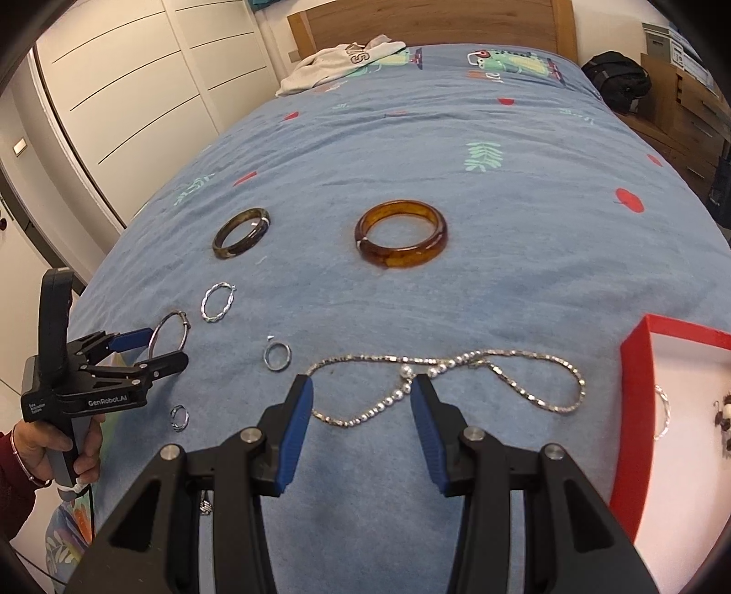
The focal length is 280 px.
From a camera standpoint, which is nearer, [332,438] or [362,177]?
[332,438]

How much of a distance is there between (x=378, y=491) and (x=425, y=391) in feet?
0.217

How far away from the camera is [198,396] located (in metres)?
0.185

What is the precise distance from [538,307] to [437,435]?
131 millimetres

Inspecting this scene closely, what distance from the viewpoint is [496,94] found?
0.463 meters

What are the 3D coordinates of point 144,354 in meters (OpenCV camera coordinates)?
(-0.229, 0.049, 0.228)

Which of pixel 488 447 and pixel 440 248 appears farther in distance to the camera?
pixel 440 248

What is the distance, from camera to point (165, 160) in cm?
88.8

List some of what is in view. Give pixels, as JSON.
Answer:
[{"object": "wooden headboard", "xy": [424, 23]}]

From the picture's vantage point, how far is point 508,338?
153 mm

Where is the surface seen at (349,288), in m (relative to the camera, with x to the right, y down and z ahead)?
(-0.009, -0.014, 0.204)

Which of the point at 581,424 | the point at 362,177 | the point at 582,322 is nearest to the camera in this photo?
the point at 581,424

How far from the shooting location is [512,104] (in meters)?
0.408

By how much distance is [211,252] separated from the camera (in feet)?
0.946

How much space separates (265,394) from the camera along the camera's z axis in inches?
6.76

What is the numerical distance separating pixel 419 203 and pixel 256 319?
0.169 metres

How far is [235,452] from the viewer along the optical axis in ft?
0.220

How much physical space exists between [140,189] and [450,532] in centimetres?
134.6
